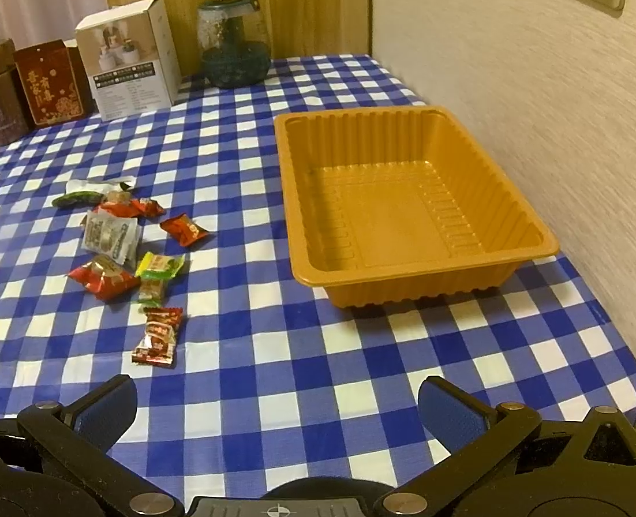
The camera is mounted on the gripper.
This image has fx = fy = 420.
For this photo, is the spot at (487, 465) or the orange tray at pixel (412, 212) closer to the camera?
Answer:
spot at (487, 465)
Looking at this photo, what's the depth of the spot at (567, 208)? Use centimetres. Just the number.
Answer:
38.4
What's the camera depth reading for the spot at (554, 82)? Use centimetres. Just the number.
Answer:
36.0
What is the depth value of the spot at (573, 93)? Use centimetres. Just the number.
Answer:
33.8
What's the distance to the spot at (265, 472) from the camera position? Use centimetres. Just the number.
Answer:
25.4
